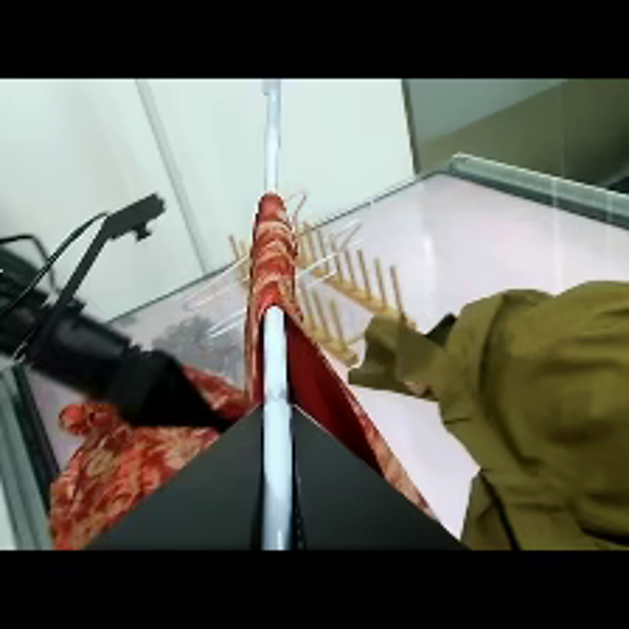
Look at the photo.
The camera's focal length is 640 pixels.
I'd like the distance from the camera to pixel column 310, row 276. ~1.16 meters.
Is the distance from the camera to pixel column 127, row 248 smaller than the distance from the camera to pixel column 40, row 492? Answer yes or no. No.
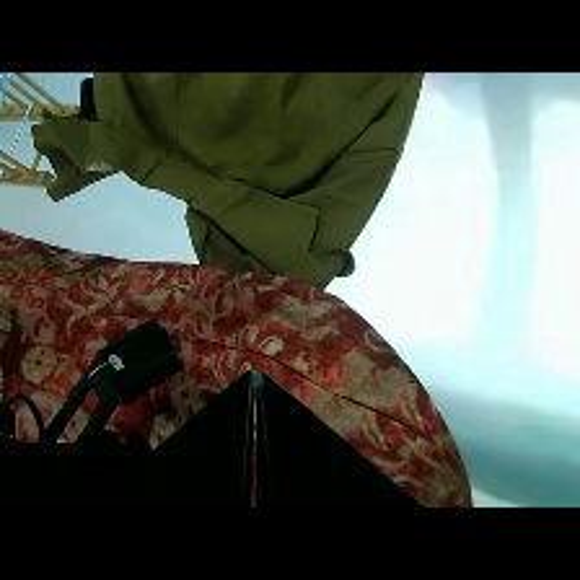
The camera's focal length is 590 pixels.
I'd like the distance from the camera to pixel column 348, row 156. ~0.58 meters.
Is the distance from the camera to pixel column 516, row 358 smaller than the distance from the camera to pixel column 270, row 213? Answer yes or no. Yes.
